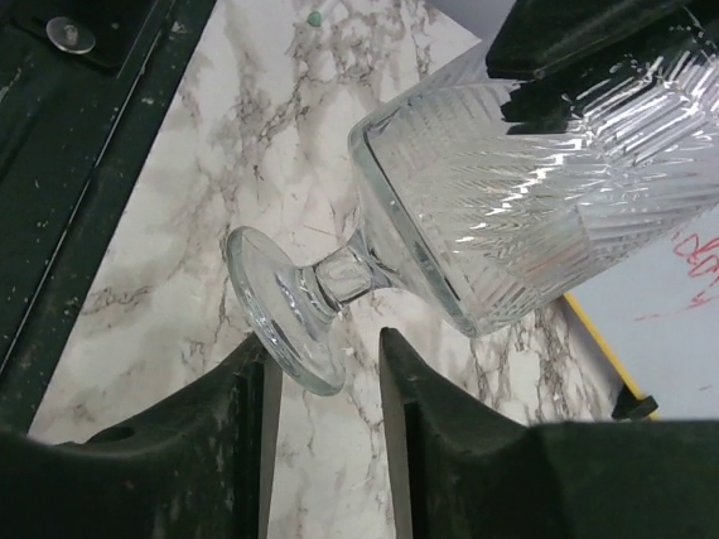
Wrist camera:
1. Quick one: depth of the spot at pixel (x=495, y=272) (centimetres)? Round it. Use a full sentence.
From the viewpoint of this photo, the spot at pixel (x=495, y=272) is 11cm away.
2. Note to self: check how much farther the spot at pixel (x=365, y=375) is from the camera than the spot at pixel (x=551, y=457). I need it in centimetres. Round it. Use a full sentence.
Measured from the camera, the spot at pixel (x=365, y=375) sits behind the spot at pixel (x=551, y=457) by 33cm.
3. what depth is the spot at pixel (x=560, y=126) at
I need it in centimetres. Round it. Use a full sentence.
The range from the camera to the spot at pixel (x=560, y=126) is 10cm.
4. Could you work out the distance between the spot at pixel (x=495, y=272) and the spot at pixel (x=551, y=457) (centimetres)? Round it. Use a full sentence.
The real-world distance between the spot at pixel (x=495, y=272) and the spot at pixel (x=551, y=457) is approximately 8cm.
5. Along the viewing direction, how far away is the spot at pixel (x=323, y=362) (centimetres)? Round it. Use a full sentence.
The depth of the spot at pixel (x=323, y=362) is 13cm.
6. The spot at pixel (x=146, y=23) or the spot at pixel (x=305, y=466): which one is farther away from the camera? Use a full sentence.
As for the spot at pixel (x=146, y=23) and the spot at pixel (x=305, y=466), the farther away is the spot at pixel (x=146, y=23).
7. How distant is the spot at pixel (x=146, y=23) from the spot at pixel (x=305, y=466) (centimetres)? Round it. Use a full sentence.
The spot at pixel (x=146, y=23) lies at a distance from the spot at pixel (x=305, y=466) of about 35cm.
